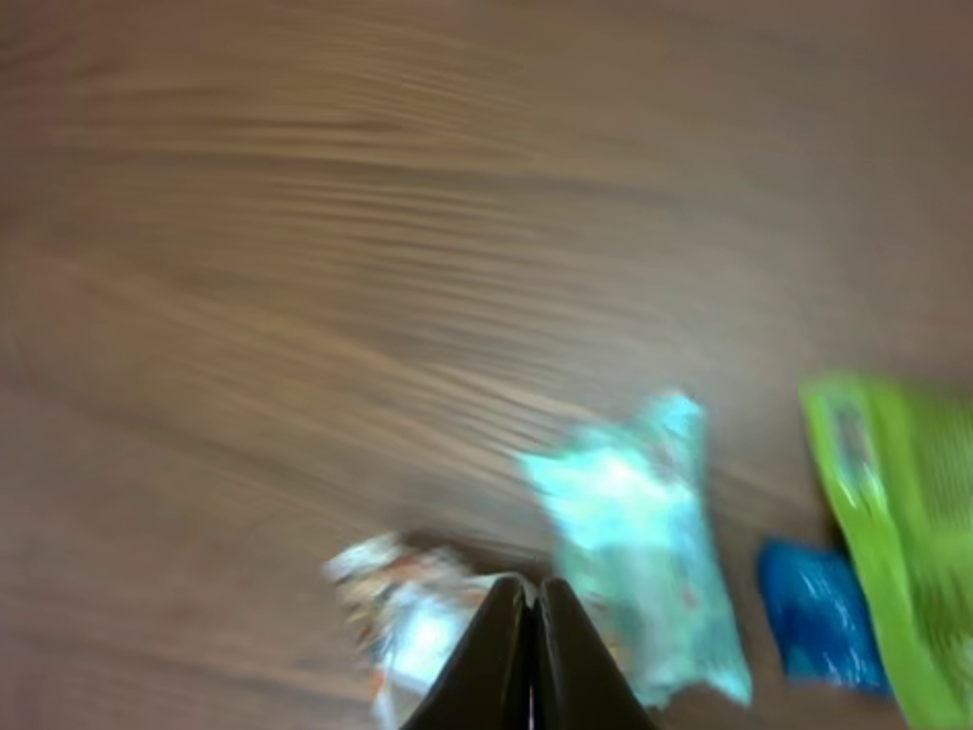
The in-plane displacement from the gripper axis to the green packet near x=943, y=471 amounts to 16.8 cm to the right and 7.9 cm down.
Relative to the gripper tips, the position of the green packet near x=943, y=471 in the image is higher.
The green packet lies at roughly 27.1 cm from the camera.
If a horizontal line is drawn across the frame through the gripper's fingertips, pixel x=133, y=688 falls below it.
